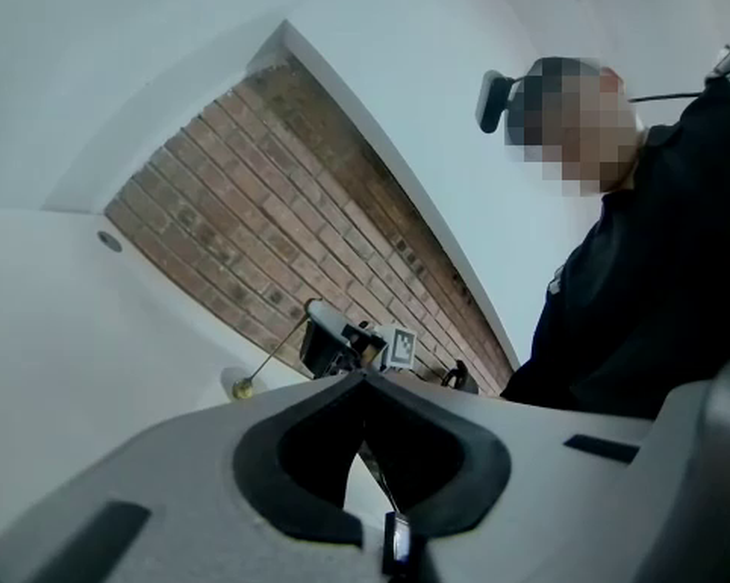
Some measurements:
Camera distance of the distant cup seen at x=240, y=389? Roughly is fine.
48 centimeters
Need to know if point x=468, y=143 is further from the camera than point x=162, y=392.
yes
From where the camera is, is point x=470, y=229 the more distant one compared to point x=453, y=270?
no
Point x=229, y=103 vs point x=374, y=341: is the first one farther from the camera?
yes
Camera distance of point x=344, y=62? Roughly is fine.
40 centimeters
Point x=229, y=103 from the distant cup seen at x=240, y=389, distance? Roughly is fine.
73 centimeters
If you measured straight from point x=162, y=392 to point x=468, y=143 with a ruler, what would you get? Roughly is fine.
106 centimeters
